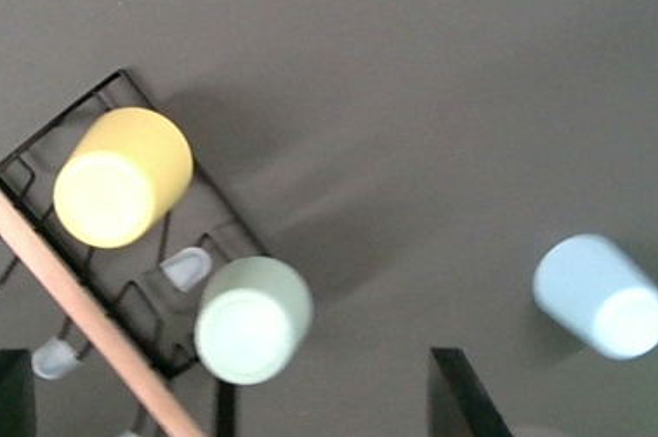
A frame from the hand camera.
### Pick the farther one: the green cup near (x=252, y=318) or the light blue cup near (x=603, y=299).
The light blue cup.

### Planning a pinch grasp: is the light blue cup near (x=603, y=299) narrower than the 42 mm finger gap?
No.

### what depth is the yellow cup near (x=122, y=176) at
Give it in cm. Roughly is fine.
Around 37 cm.

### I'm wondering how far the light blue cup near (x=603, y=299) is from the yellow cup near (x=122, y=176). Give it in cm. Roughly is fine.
Around 36 cm.

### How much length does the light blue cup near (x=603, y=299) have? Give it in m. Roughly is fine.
Around 0.10 m.

